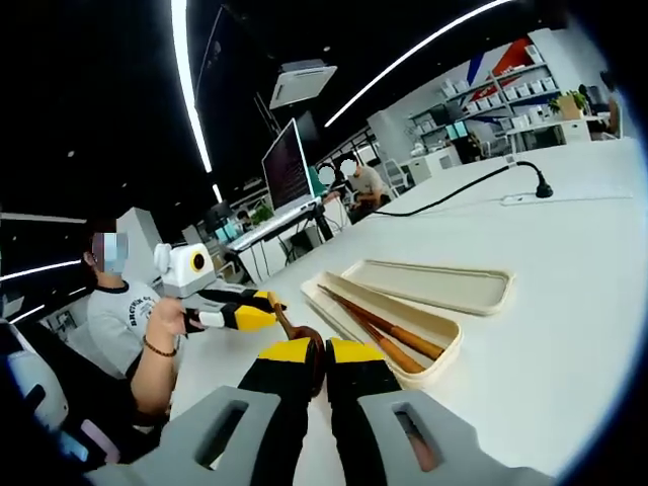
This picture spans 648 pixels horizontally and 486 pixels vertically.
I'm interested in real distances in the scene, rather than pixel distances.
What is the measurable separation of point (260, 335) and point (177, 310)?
13.1 centimetres

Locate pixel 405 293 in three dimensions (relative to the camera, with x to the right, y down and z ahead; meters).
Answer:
(0.094, 0.056, 0.219)

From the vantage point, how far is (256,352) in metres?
0.235

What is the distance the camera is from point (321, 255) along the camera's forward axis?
516mm

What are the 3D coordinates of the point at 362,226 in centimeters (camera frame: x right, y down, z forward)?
(12.0, -4.6, 60.2)

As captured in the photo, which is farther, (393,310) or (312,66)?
(312,66)

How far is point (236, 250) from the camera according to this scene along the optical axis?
1.529ft

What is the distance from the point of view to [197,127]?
2.350 m

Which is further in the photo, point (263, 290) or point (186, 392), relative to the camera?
point (263, 290)

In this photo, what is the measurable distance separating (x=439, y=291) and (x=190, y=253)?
311 millimetres

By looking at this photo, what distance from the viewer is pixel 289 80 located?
2.296 meters

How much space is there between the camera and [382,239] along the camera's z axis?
0.422m

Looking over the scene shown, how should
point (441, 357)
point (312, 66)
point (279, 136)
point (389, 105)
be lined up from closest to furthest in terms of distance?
1. point (441, 357)
2. point (279, 136)
3. point (312, 66)
4. point (389, 105)

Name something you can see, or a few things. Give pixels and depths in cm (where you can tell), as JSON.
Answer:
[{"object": "spoon", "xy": [284, 326]}, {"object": "person", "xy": [127, 315]}, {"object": "monitor", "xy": [286, 162], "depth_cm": 63.9}]

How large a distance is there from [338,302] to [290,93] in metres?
3.405

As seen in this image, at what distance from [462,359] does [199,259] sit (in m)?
0.318

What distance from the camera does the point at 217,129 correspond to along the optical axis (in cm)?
305.0

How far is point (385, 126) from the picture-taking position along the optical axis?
516.2cm
